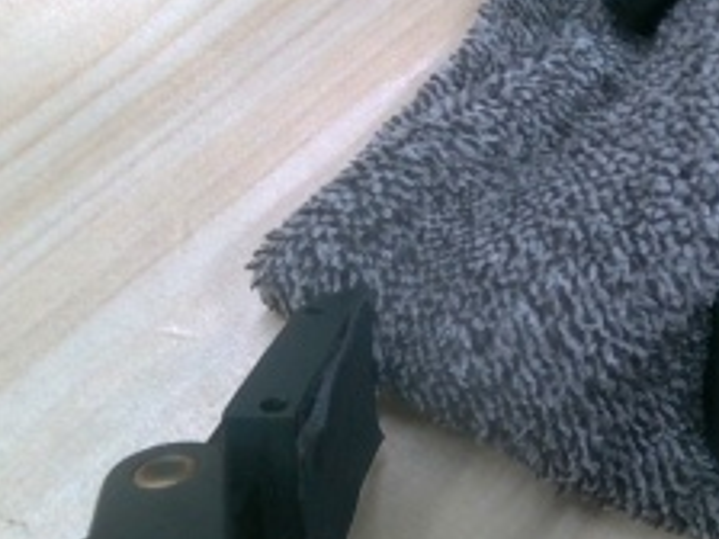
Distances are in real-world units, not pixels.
- Distance (the point at (312, 489), the point at (662, 117)): 66 millimeters
- spatial distance the point at (704, 287) to the point at (662, 332): 8 millimeters
- camera range to the point at (312, 489): 72 millimeters
- range the point at (544, 40) to the point at (97, 306): 88 millimeters
- depth reading for the point at (662, 117): 91 millimeters
- camera range to the point at (704, 287): 82 millimeters
- camera range to the point at (662, 332): 82 millimeters
- camera-to-point at (544, 40) distance: 120 millimeters
